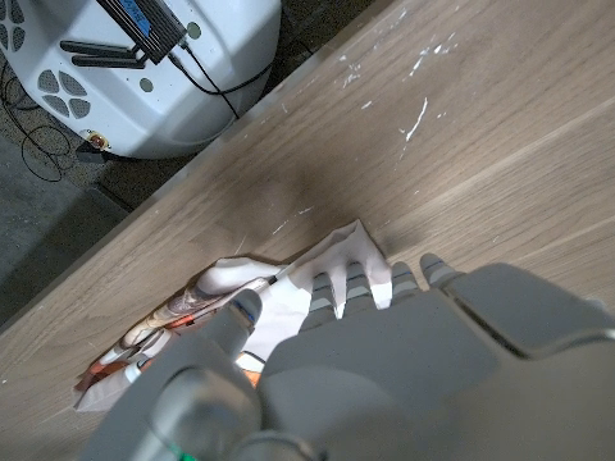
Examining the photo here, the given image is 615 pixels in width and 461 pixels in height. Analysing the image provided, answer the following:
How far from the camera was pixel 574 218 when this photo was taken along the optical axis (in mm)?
219

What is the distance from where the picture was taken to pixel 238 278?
21.4 centimetres

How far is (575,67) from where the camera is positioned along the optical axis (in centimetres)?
15.0

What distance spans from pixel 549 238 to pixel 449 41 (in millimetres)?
182

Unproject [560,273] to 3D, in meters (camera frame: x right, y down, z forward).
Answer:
(0.234, 0.037, 0.261)

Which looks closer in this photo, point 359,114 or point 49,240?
point 359,114

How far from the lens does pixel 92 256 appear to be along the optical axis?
201 mm

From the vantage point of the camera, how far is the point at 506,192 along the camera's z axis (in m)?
0.198

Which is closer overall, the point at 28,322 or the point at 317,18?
the point at 28,322

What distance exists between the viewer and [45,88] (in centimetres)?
62.0

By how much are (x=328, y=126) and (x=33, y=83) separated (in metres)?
0.778

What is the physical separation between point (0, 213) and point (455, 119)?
4.250ft

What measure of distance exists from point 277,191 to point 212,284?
8.7 centimetres

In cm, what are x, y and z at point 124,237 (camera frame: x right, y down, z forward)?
(-12.3, 0.5, 19.3)

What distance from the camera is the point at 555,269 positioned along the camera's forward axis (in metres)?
0.257

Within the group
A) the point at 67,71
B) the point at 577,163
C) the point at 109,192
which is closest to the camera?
the point at 577,163

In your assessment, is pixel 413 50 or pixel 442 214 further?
pixel 442 214

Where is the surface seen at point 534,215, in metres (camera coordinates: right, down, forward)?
(0.171, -0.010, 0.214)

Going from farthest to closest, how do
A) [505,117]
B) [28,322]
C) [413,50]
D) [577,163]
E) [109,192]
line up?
[109,192] → [28,322] → [577,163] → [505,117] → [413,50]

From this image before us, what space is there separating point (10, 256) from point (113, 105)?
0.639 meters

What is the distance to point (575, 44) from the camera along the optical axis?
14.4cm

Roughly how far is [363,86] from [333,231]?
0.295 ft

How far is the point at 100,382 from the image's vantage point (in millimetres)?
268
